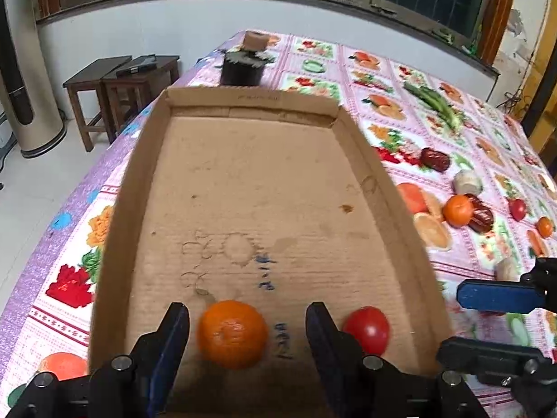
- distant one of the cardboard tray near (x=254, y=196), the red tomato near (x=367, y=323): cardboard tray
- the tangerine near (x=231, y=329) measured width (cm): 3.5
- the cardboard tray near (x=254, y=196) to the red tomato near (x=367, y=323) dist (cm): 13.3
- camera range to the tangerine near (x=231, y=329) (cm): 13.2
